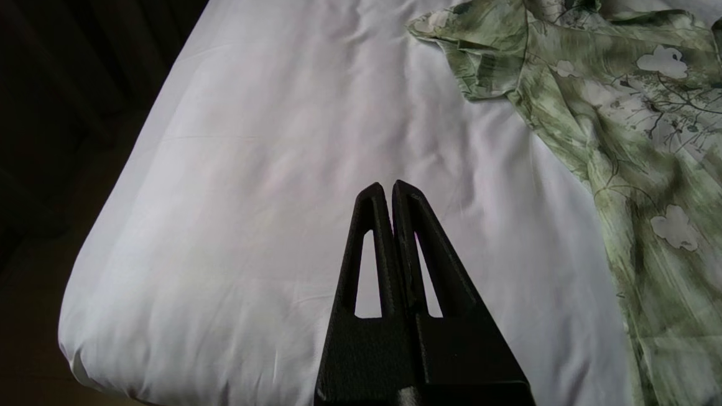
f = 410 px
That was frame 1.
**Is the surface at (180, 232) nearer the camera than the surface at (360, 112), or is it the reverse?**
the surface at (180, 232)

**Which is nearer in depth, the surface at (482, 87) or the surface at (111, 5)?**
the surface at (482, 87)

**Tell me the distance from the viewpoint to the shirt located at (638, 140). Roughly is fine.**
390 millimeters

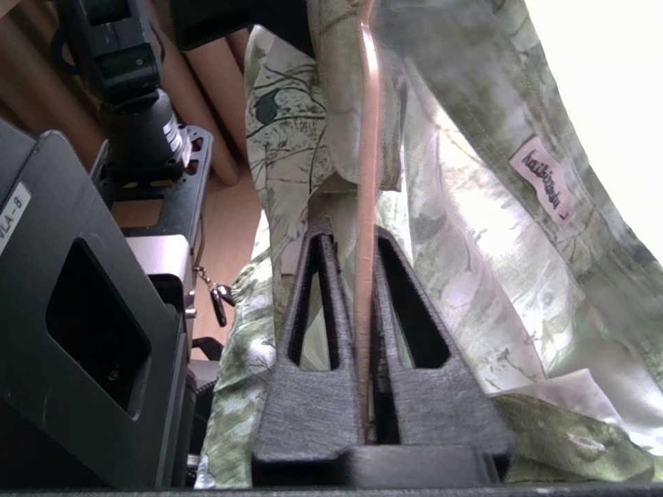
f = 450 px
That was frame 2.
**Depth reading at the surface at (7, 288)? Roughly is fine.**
196 millimeters

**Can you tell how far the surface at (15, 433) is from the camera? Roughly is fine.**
211 millimeters

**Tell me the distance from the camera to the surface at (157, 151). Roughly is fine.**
543 millimeters

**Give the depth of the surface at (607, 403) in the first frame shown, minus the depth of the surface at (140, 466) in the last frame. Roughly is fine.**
-49 millimeters

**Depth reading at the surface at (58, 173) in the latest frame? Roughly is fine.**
240 millimeters

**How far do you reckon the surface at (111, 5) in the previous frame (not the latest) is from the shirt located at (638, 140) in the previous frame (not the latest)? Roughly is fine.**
1317 millimeters

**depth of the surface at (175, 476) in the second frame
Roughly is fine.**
376 millimeters

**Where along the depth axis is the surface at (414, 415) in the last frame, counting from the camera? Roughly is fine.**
74 millimeters

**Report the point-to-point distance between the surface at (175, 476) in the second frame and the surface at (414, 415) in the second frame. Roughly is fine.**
379 millimeters

